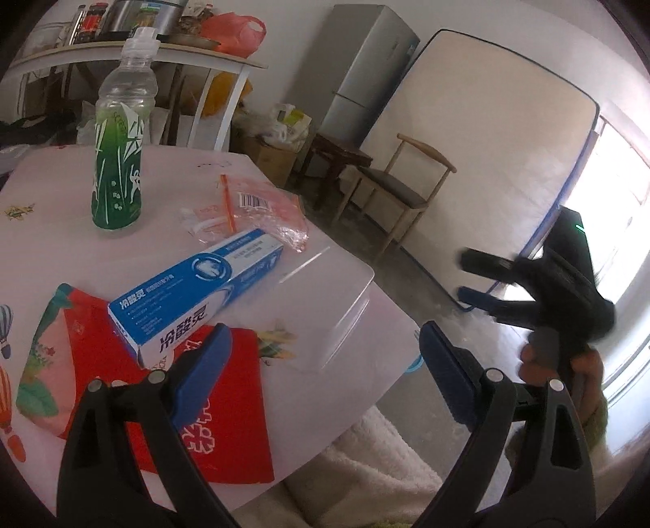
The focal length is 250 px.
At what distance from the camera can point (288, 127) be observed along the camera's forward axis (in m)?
1.767

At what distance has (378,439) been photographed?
0.212 m

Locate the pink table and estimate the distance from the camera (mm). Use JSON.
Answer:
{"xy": [376, 348], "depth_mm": 274}

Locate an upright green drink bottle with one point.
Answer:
[120,162]

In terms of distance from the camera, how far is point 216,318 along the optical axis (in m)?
0.215

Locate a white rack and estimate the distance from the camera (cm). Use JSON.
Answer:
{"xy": [233, 105], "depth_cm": 67.7}

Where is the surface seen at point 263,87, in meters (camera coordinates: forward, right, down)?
(1.784, -0.556, -1.517)

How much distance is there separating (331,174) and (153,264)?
142.2 centimetres

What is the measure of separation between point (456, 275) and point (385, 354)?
1.471 metres

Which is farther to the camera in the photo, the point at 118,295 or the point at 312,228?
the point at 312,228

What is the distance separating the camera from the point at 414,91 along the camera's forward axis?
1.556 metres

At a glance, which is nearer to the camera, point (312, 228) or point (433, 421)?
point (312, 228)

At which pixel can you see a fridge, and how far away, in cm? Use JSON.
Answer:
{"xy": [365, 68], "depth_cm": 149.6}

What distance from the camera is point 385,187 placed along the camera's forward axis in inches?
50.78

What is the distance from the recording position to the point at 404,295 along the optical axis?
132.2cm

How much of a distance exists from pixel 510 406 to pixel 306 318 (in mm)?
230

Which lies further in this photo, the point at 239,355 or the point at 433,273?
the point at 433,273

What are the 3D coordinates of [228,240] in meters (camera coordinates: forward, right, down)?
(0.256, -0.106, -0.020)

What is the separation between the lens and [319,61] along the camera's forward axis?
163.2 centimetres

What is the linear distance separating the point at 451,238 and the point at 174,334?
165.2 cm

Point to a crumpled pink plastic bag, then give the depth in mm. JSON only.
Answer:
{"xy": [267, 211], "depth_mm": 309}

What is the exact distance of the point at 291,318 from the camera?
25.8cm

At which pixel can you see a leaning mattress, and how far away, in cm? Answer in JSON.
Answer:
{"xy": [487, 162], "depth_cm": 128.0}
